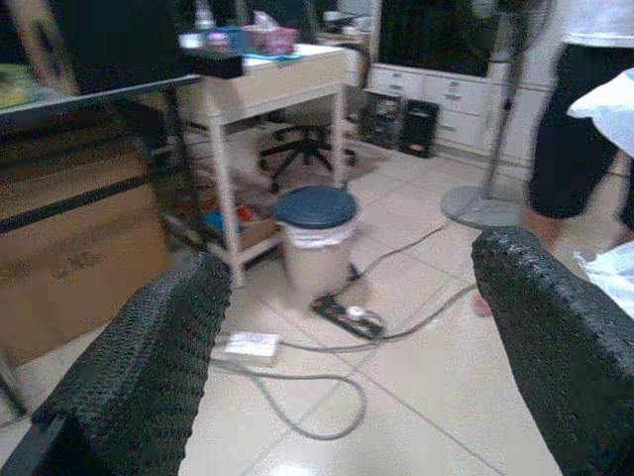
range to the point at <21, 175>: 91.2 centimeters
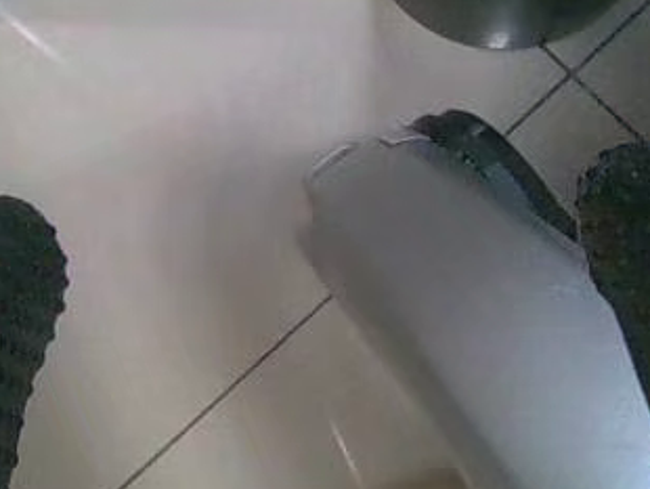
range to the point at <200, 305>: 63.3 centimeters
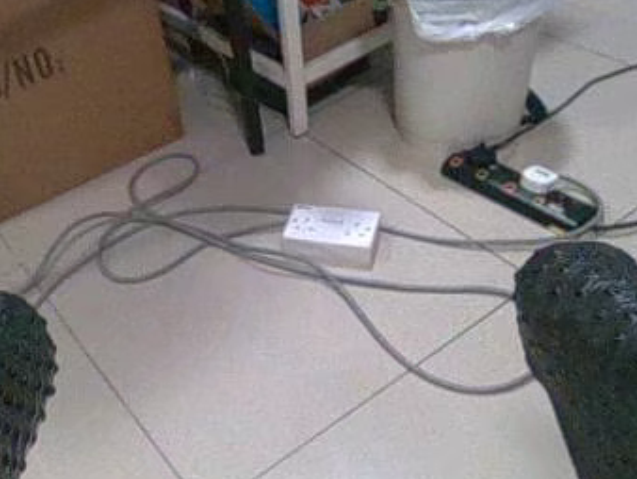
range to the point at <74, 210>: 127.4 centimeters
